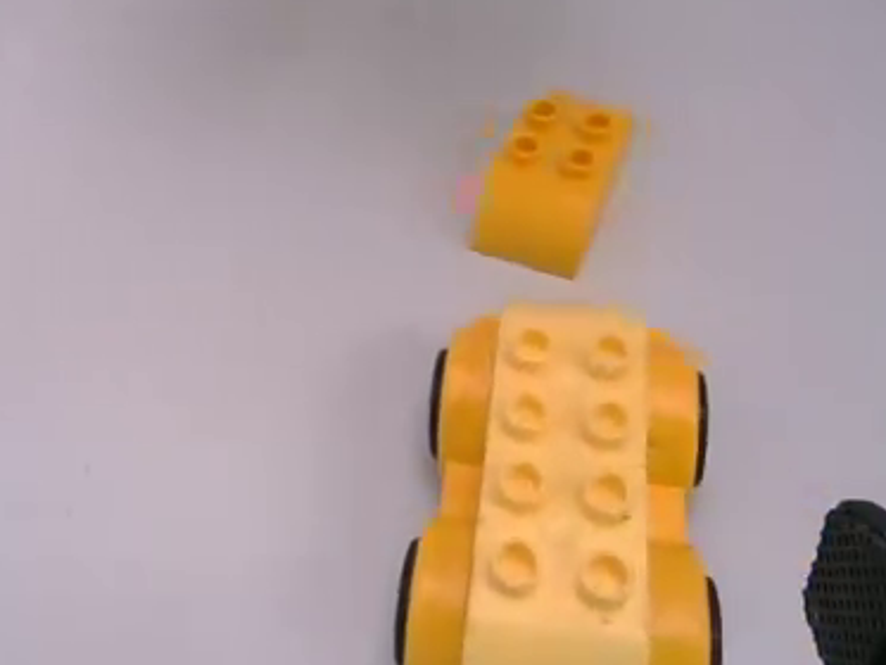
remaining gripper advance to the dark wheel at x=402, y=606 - 5.9 centimeters
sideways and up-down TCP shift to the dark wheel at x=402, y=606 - 0.7 centimeters to the right, 7.4 centimeters down
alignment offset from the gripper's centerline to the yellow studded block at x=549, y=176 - 5.1 centimeters to the right, 2.9 centimeters down
